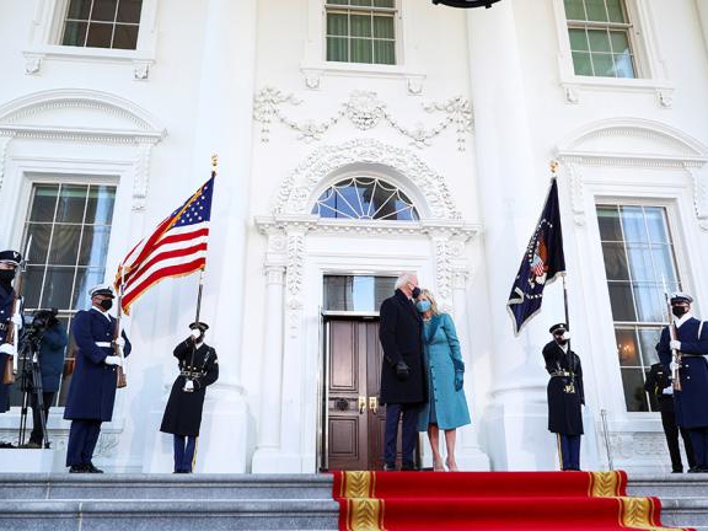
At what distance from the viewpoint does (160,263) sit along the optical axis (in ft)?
20.8

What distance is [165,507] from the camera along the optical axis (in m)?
3.56

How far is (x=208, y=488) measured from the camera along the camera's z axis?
4154mm

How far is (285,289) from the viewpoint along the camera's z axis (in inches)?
291

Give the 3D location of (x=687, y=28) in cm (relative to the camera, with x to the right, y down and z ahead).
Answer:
(479, -339, 910)

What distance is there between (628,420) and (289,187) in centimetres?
468

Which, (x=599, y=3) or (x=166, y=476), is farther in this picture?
(x=599, y=3)

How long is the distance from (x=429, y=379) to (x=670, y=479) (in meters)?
1.94

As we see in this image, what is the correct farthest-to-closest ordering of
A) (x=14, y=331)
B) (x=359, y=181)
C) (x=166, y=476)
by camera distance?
(x=359, y=181) > (x=14, y=331) > (x=166, y=476)

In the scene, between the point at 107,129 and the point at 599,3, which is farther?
the point at 599,3

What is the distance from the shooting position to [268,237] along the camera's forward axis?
298 inches

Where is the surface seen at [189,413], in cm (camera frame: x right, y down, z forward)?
(-147, 133, 579)

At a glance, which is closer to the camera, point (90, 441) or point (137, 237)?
point (90, 441)

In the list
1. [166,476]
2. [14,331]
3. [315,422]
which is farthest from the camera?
[315,422]

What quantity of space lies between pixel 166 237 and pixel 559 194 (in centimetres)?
476

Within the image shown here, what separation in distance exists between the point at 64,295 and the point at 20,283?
1.90m

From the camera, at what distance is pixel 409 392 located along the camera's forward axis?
516 centimetres

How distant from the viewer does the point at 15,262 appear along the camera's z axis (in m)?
5.29

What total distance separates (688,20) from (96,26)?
8.30 meters

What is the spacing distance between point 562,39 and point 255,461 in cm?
683

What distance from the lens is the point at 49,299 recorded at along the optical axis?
23.8 feet

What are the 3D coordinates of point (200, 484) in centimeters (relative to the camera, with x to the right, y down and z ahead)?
(-99, 142, 416)

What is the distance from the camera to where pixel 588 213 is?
311 inches
